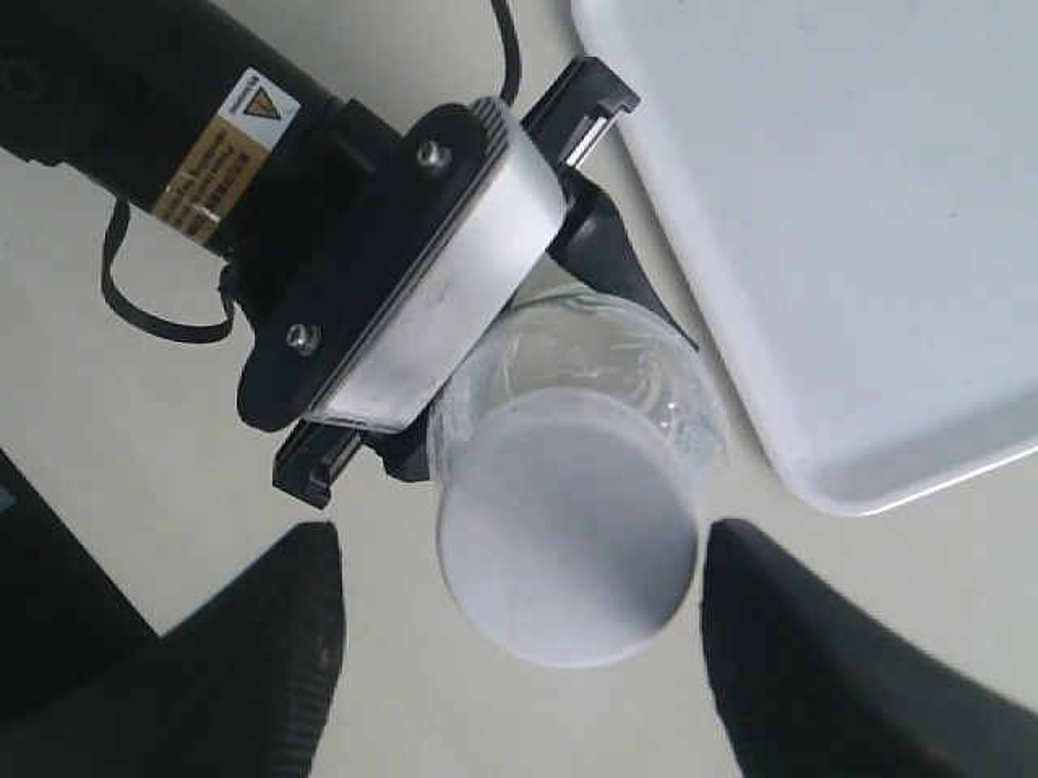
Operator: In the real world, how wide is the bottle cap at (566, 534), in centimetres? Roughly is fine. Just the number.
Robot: 4
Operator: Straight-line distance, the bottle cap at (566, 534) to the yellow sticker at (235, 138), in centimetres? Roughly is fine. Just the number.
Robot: 14
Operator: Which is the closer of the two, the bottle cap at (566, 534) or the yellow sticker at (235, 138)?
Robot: bottle cap
